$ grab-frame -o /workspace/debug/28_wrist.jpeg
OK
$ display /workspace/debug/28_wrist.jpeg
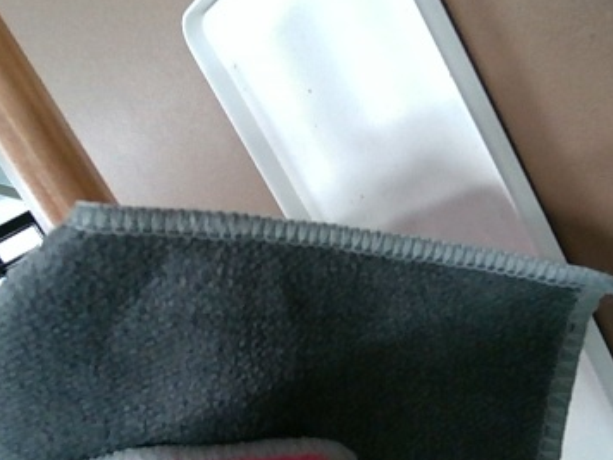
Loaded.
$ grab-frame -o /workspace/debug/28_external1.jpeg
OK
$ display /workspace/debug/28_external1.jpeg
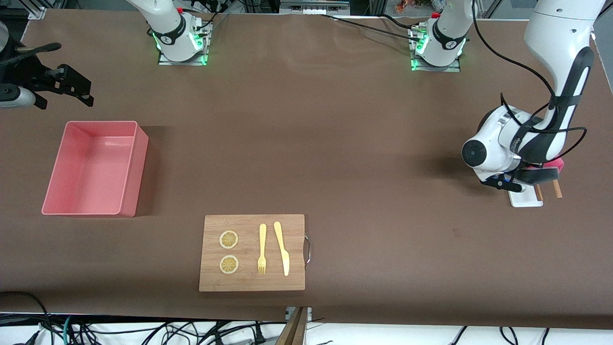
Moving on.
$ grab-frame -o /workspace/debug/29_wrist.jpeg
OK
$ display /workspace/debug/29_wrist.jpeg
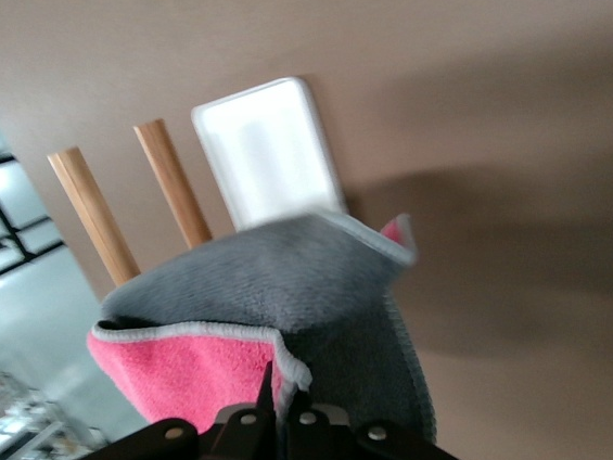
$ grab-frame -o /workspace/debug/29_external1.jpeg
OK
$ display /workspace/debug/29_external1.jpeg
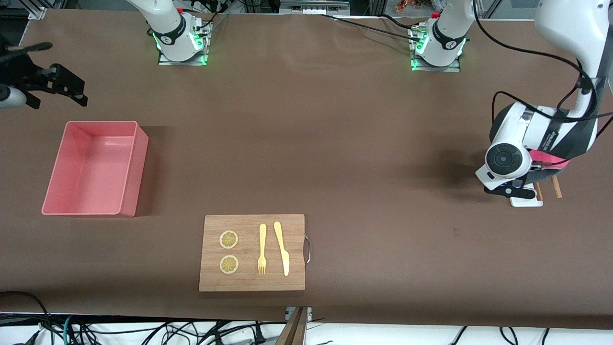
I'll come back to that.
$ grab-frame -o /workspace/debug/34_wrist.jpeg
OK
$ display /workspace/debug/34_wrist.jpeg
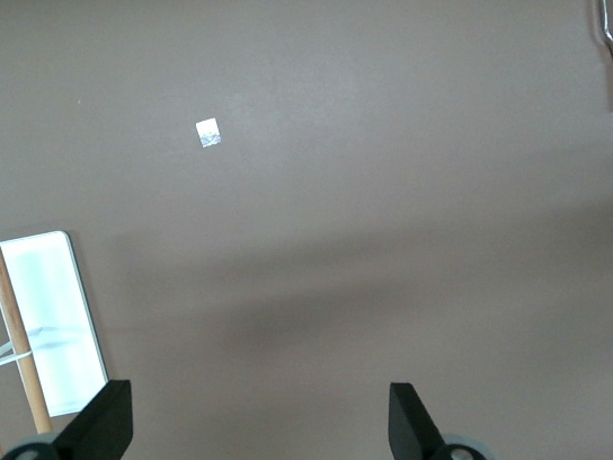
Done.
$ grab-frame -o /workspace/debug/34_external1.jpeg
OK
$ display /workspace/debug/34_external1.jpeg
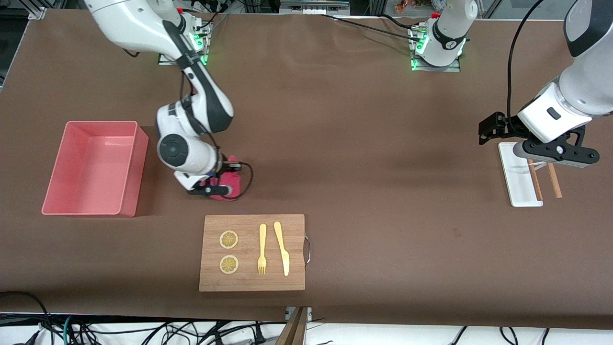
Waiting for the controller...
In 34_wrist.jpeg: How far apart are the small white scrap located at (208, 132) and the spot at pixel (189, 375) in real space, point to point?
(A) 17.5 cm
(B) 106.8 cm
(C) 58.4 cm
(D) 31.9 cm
D
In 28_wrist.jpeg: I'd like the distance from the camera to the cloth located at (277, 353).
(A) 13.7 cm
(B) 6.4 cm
A
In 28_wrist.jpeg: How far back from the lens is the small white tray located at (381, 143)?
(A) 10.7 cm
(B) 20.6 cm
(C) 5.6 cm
B
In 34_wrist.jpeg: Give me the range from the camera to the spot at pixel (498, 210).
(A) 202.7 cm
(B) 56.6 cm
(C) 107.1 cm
B
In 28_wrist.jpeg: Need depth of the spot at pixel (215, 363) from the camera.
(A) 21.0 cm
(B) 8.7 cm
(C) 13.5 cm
C
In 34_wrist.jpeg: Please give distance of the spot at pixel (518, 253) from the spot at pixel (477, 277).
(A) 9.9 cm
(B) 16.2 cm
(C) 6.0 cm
C
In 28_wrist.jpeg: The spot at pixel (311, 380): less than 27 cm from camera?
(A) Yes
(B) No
A
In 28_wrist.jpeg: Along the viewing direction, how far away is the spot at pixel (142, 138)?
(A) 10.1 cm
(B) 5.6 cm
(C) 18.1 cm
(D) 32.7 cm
D
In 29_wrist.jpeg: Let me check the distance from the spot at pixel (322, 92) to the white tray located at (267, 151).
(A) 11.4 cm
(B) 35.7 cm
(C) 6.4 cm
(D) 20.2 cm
C
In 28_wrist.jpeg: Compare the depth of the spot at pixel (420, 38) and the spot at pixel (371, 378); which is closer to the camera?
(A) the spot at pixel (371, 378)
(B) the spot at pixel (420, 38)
A
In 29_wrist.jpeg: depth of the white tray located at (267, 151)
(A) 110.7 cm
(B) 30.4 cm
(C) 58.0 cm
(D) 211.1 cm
B
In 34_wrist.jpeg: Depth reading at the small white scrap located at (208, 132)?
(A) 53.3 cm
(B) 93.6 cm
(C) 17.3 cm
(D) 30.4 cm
A
